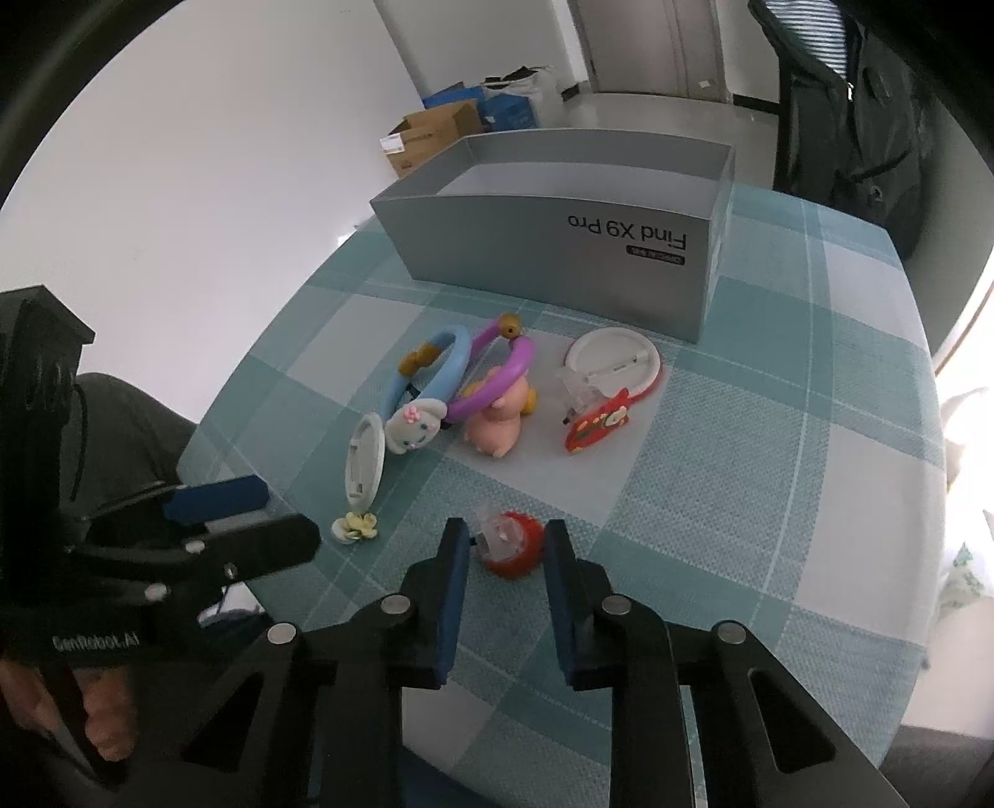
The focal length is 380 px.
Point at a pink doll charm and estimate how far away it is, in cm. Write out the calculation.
Pixel: (491, 430)
Edges: (474, 446), (535, 396)
Size in pixels = sqrt((535 - 474)^2 + (446 - 396)^2) = 79 px
Actual size: about 3.2 cm
Distance = focal length * actual size / size in pixels = 380 * 3.2 / 79 = 15.4 cm
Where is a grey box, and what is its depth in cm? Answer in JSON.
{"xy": [609, 222], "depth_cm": 12.5}
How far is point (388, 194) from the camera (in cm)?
18.9
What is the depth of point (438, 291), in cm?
21.9
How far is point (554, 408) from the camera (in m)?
0.156
